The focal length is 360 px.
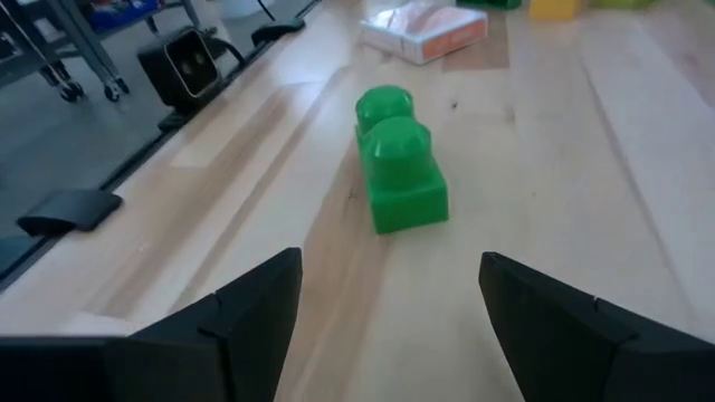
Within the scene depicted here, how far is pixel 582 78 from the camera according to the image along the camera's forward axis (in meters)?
0.215

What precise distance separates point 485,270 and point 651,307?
5.4cm

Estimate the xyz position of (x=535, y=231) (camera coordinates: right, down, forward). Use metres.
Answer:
(0.067, 0.011, 0.138)

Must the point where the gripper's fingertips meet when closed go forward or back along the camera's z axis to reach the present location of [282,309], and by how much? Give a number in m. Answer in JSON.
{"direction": "back", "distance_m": 0.022}

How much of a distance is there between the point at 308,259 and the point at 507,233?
0.079 m

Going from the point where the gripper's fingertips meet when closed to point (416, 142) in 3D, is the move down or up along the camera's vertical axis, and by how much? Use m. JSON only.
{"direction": "up", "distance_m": 0.040}

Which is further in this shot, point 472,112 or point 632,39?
point 632,39

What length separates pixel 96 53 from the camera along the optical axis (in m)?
2.518

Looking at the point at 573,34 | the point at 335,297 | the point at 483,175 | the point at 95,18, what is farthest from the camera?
the point at 95,18

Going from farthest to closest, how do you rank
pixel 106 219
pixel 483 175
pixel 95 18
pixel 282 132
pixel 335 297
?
1. pixel 95 18
2. pixel 282 132
3. pixel 106 219
4. pixel 483 175
5. pixel 335 297

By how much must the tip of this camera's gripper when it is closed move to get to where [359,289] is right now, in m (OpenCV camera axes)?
(-0.010, 0.014, 0.025)

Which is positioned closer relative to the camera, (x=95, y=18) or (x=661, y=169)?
(x=661, y=169)

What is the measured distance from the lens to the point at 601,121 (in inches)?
7.12

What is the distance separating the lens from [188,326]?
0.062m

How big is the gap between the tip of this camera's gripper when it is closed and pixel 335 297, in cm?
3.5

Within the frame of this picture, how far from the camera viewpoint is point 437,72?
260mm

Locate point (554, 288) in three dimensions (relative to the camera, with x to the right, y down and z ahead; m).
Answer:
(0.043, 0.019, 0.079)

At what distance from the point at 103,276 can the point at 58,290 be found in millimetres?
20

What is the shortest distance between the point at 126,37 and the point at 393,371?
137.31 inches

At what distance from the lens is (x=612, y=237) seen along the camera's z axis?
5.11 inches

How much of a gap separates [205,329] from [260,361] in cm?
2.0

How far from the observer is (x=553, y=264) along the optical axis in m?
0.126

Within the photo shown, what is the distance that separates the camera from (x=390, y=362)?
0.112 meters

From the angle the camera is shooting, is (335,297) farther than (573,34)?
No

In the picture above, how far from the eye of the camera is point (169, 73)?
0.863 feet

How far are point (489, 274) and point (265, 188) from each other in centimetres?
12.9

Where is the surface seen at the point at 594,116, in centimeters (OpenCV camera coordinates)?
(12.1, -4.4, 18.5)
